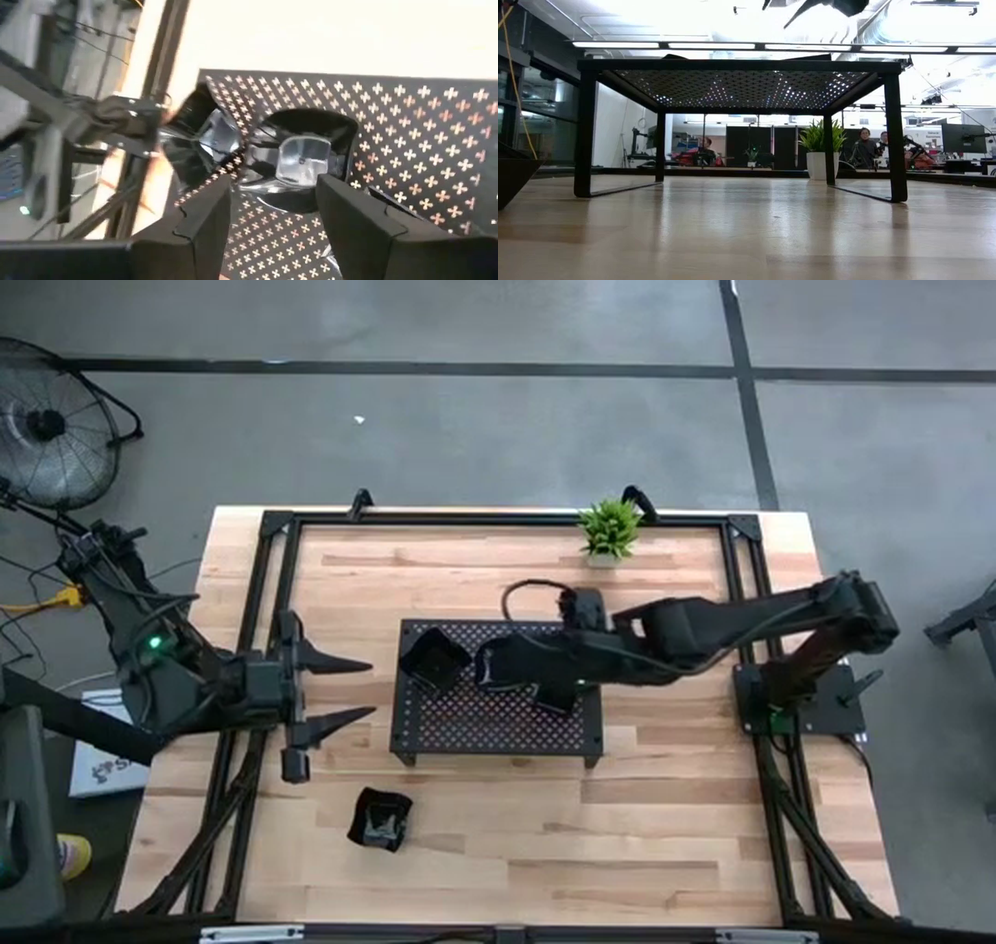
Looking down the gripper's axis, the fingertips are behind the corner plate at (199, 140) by 180 millimeters.
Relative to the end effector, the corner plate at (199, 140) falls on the left.
